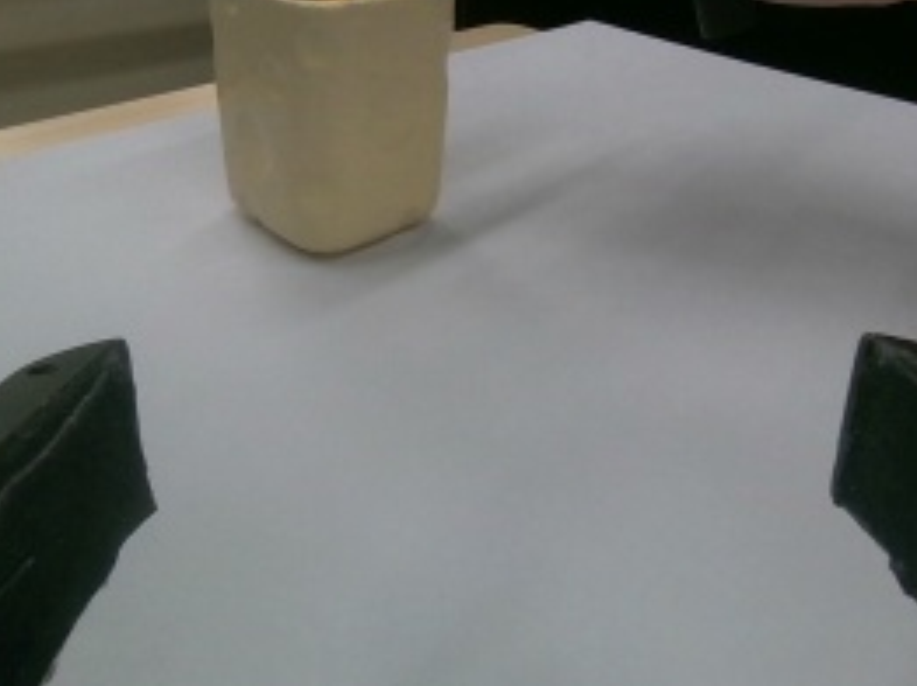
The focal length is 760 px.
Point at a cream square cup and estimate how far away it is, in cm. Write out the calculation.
Position in the image: (334, 64)
Endpoints: (330, 1), (330, 250)
Size in pixels = 250 − 1 = 249 px
True size ≈ 9.9 cm
Distance from the camera = focal length × true size ÷ size in pixels = 760 × 9.9 ÷ 249 = 30.2 cm
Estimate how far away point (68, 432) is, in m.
0.076
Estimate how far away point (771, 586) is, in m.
0.205
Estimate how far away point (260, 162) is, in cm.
32.0
